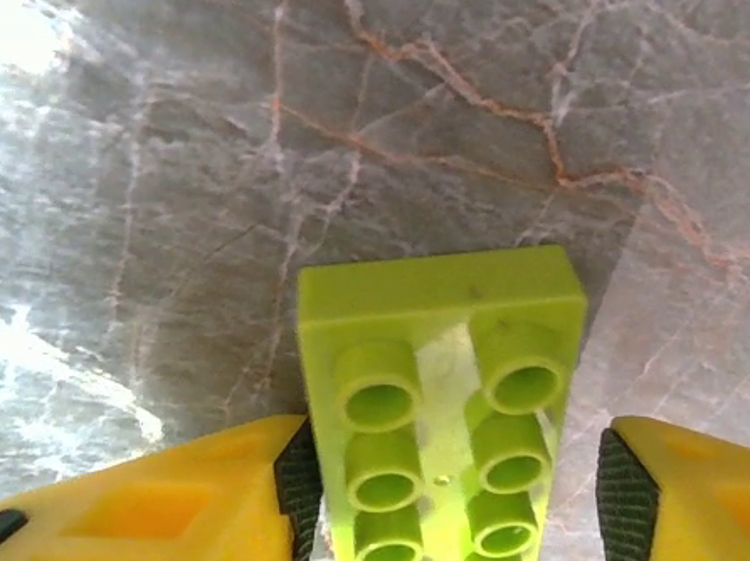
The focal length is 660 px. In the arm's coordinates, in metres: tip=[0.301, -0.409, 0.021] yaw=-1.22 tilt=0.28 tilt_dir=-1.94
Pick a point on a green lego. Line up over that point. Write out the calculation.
Green lego: at (438, 360)
Where the gripper would land: (459, 447)
Gap right in the picture: about -0.003 m
Gap up in the picture: about 0.024 m
Picture right, in the arm's axes = (cos(yaw), sin(yaw)) = (cos(-1.22), sin(-1.22)) = (0.344, -0.939)
Picture up, in the arm's axes = (-sin(yaw), cos(yaw)) = (0.939, 0.344)
Move = gap right * picture right + gap up * picture up = -0.003 * (0.344, -0.939) + 0.024 * (0.939, 0.344) = (0.022, 0.011) m
Target = tip + move = (0.301, -0.409) + (0.022, 0.011) = (0.323, -0.398) m
Distance to move = sqrt(0.022^2 + 0.011^2) = 0.025 m
Lined up before moving (within 0.02 m)? 0.025 >= 0.02, so no
